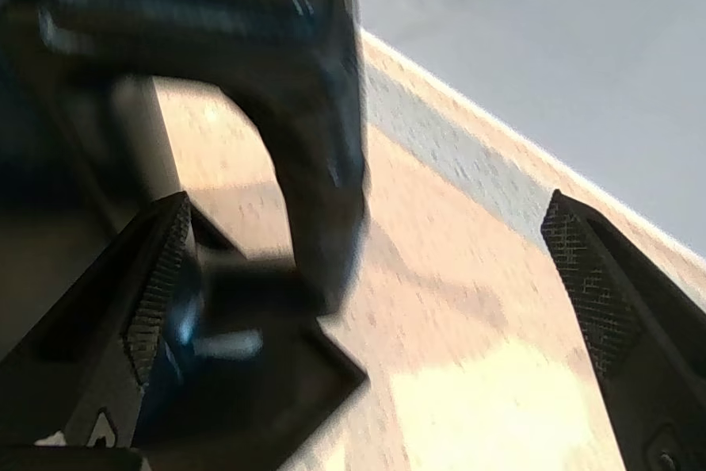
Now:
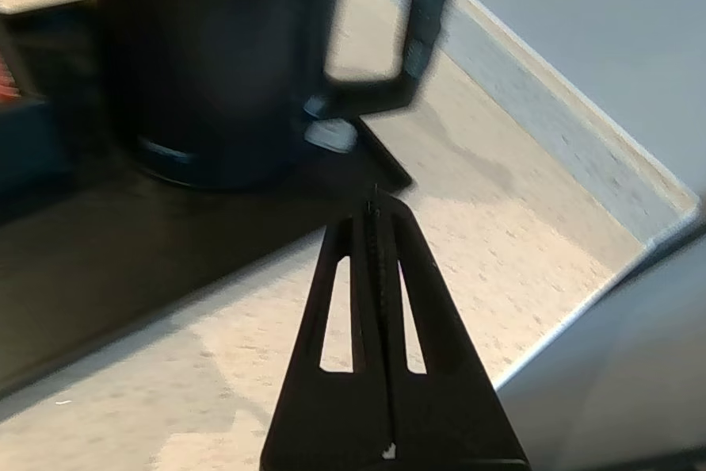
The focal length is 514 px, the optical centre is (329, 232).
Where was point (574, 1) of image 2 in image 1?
[542, 56]
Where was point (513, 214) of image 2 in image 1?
[515, 365]
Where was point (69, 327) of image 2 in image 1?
out of view
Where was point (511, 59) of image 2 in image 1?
[467, 134]
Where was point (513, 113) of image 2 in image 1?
[482, 201]
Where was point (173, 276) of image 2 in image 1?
out of view
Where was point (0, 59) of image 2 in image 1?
out of view
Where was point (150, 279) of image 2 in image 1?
out of view
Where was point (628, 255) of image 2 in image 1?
hidden
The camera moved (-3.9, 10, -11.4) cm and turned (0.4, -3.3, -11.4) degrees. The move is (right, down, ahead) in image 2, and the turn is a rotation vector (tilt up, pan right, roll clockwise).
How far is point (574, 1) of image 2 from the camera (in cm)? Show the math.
In image 1: (542, 56)
Lens distortion: small
With the camera's turn undone = (542, 56) rotated by (-0.4, 3.3, 11.4) degrees = (608, 105)
Shift in y = 105 - 1 = 104 px
Pixels from centre = 105 - 232 = -127 px
Depth = (focal length × move down - pixels from centre × move ahead) / shift = (514 × 10 - (-127) × (-11.4)) / 104 = (5140 - 1447.8) / 104 = 3692.2 / 104 = 35.5 cm
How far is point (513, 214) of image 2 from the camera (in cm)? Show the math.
In image 1: (515, 365)
Lens distortion: small
With the camera's turn undone = (515, 365) rotated by (-0.4, 3.3, 11.4) degrees = (518, 410)
Shift in y = 410 - 214 = 196 px
Pixels from centre = 410 - 232 = 178 px
Depth = (focal length × move down - pixels from centre × move ahead) / shift = (514 × 10 - 178 × (-11.4)) / 196 = (5140 - (-2029.2)) / 196 = 7169.2 / 196 = 36.6 cm
